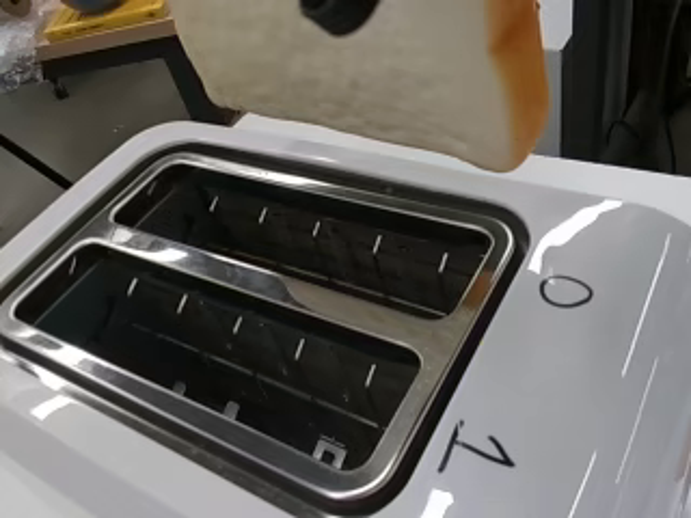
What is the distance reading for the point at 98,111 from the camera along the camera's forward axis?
6.115 feet

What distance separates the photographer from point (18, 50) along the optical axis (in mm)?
1124

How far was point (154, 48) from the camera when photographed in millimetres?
1000

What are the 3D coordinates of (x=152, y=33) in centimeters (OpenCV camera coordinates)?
(-29.1, -33.5, 97.9)

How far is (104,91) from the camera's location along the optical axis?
1.947m

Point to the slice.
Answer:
[368,65]

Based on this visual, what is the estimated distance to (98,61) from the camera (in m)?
1.066

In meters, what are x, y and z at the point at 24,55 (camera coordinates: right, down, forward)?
(-0.552, -0.349, 1.126)

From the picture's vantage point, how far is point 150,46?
1.001 meters

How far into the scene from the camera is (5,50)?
1.128 meters

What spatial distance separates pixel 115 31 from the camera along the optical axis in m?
0.999
